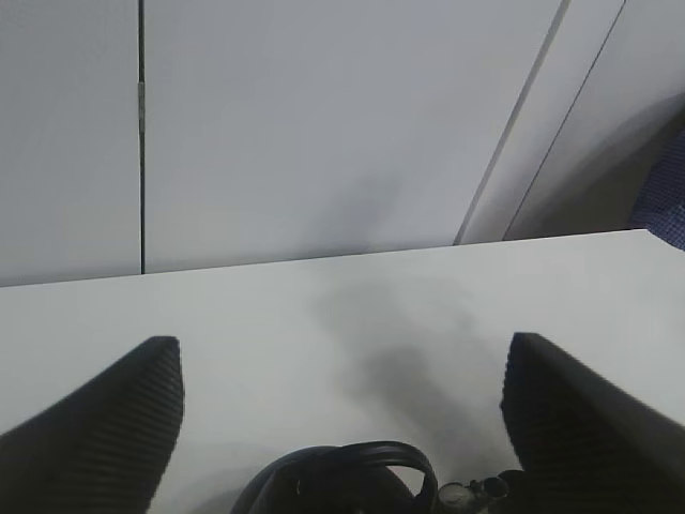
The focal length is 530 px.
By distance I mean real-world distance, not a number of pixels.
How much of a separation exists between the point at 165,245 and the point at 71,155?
0.448ft

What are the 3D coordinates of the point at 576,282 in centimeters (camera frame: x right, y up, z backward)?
(31.6, -6.5, -71.2)

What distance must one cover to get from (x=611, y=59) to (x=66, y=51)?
603 mm

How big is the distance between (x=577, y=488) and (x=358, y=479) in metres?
0.26

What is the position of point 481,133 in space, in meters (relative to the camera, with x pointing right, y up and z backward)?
(0.168, 0.120, -0.631)

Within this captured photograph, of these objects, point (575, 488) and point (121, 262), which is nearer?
point (575, 488)

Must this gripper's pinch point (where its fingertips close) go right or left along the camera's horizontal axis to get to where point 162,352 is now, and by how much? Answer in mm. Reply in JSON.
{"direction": "left", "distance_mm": 36}

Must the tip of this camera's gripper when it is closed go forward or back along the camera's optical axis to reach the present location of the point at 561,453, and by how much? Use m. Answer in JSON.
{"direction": "back", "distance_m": 0.026}

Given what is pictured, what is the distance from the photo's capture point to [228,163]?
20.52 inches

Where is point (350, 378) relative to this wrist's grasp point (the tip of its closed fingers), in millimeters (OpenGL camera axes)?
(10, -108, -388)

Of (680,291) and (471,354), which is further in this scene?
(680,291)

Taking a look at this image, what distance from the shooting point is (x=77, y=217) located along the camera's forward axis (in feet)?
1.64

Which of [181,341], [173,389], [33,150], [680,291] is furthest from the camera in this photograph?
[680,291]

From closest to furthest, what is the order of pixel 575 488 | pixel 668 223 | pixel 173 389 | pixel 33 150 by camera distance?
pixel 575 488 → pixel 173 389 → pixel 33 150 → pixel 668 223

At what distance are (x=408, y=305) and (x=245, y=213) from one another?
8.38 inches

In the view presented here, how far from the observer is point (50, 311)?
0.51 metres

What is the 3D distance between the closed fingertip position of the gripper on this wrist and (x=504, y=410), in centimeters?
3.8

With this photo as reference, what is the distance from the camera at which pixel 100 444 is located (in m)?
0.08

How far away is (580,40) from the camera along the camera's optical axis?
60.2 cm

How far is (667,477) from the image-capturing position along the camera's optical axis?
6.6cm

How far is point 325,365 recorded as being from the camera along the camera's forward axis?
51.6cm

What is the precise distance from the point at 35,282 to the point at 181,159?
19.7cm

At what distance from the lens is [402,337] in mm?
567

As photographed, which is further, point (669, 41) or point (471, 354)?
point (669, 41)

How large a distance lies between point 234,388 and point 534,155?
482 millimetres

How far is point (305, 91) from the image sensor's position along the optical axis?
502 millimetres

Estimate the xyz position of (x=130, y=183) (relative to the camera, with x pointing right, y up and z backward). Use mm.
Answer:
(-196, 47, -496)
